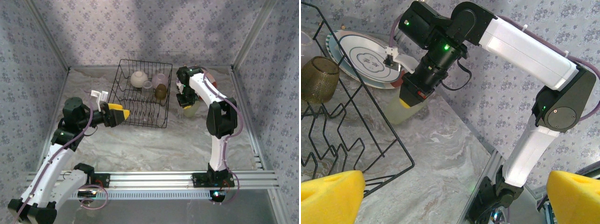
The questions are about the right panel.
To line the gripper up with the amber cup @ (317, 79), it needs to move 26 centimeters left.
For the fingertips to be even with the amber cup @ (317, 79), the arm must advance 27 centimeters.
